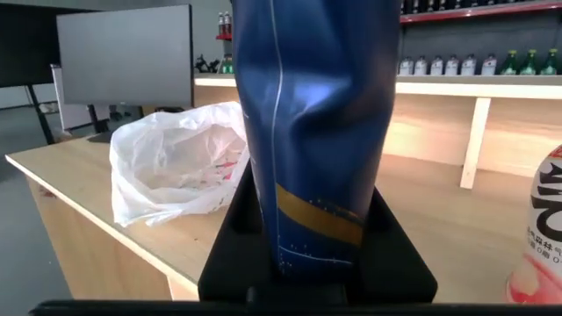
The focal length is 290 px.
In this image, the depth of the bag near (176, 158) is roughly 0.617 metres.
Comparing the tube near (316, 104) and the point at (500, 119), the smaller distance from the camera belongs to the tube near (316, 104).
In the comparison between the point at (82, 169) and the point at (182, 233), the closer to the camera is the point at (182, 233).
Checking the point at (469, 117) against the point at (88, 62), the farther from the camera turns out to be the point at (88, 62).
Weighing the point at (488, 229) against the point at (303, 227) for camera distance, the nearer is the point at (303, 227).
